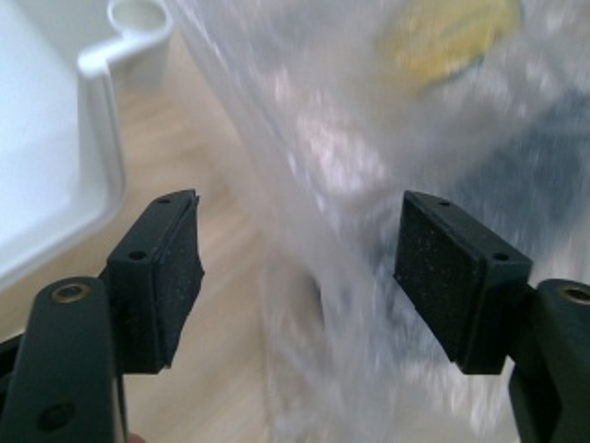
farther from viewpoint pixel <268, 298> vs the tray at <102, 139> - Pixel <268, 298>.
true distance pixel <360, 85> to the tray at <102, 139> - 7 inches.
camera depth of pixel <76, 270> - 6 inches.
straight-line distance pixel <43, 250> to pixel <257, 381> - 4 inches.
